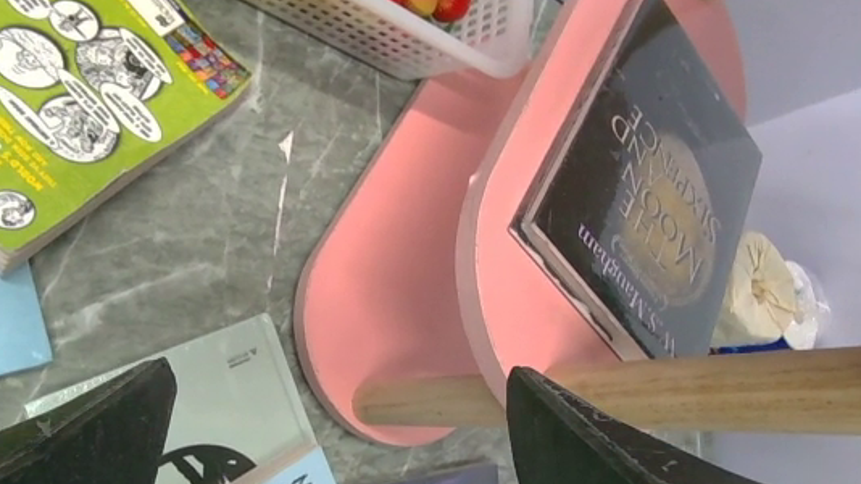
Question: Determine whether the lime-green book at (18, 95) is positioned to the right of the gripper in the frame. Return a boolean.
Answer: false

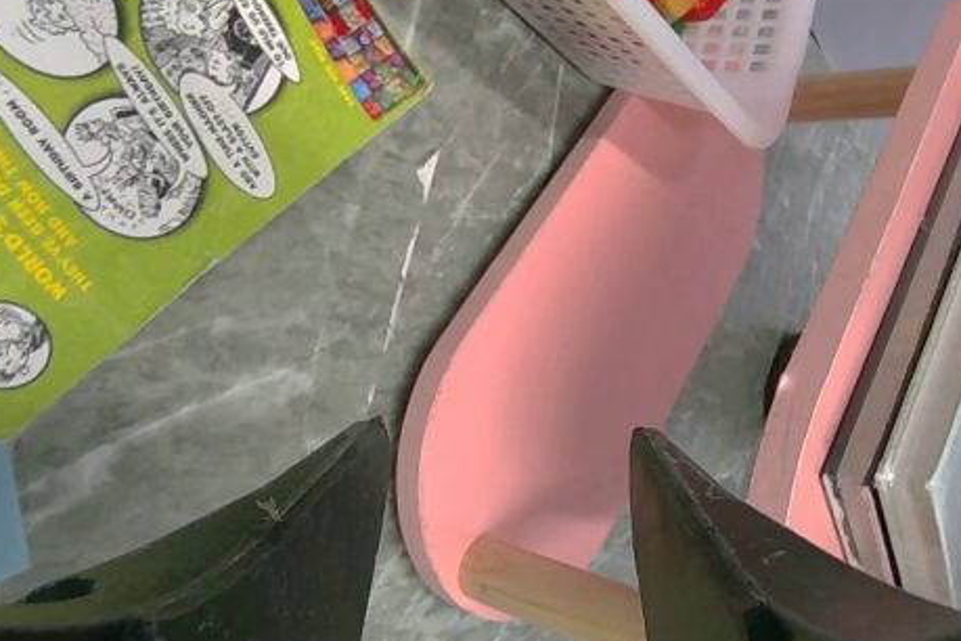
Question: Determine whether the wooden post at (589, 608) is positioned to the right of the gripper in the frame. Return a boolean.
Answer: true

